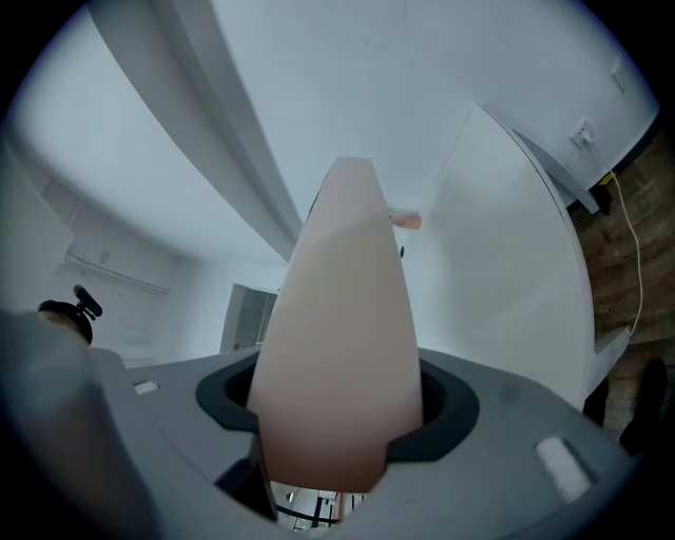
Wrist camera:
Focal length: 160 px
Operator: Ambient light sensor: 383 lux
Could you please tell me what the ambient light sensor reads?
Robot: 383 lux
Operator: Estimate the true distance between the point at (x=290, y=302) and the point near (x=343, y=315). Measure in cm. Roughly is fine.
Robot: 3 centimeters
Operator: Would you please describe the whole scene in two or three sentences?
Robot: The view is a strongly curved, tilted look at an indoor room with pale walls and a brown wood-look floor at the right. Grey and black gripper parts surround a pale, tapered piece in the centre, and a white tabletop stands to its right. A white cable runs from a wall socket down towards the floor, and part of a person with a dark strap is visible at the left.
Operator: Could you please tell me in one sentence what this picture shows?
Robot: It shows a fisheye view from a gripper inside a white-walled room, with a large pale tapered piece in the middle and a white tabletop on the right.
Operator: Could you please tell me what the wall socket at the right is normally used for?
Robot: Supplying electricity to plugged-in devices.
